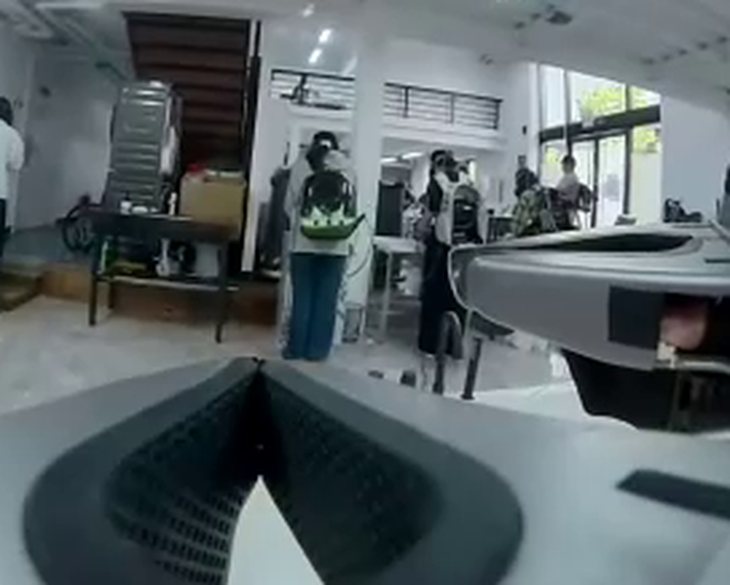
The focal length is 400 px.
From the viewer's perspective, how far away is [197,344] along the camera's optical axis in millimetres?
2778

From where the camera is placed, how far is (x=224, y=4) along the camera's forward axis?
259.8cm

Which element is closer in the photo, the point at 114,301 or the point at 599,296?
the point at 599,296

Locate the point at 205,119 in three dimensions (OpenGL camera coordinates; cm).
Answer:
(-185.3, 200.1, -422.0)

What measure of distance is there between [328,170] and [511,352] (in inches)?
98.42

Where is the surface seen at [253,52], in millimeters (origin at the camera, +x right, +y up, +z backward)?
(-1041, 2368, -3443)

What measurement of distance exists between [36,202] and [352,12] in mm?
4424

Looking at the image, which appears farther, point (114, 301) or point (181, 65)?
point (181, 65)

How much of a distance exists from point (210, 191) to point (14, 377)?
6.380 ft

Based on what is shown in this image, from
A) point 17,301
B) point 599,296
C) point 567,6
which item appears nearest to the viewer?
point 599,296

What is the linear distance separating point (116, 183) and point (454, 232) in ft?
9.197

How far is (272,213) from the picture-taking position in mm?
3519

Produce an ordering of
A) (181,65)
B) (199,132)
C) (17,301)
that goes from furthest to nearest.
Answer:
1. (199,132)
2. (181,65)
3. (17,301)

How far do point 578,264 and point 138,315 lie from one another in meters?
3.477

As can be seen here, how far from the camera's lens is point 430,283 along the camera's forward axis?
3.251 metres

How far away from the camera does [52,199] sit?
4.108 meters

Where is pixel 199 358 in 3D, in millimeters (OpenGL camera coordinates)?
(-1037, -467, -2563)

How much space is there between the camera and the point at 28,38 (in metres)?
2.779

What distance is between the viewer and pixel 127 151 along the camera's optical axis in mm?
2948

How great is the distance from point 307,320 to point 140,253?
1.648 metres

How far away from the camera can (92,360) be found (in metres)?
2.139

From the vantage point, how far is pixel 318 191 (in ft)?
7.752

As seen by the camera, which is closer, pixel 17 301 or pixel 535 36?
pixel 17 301
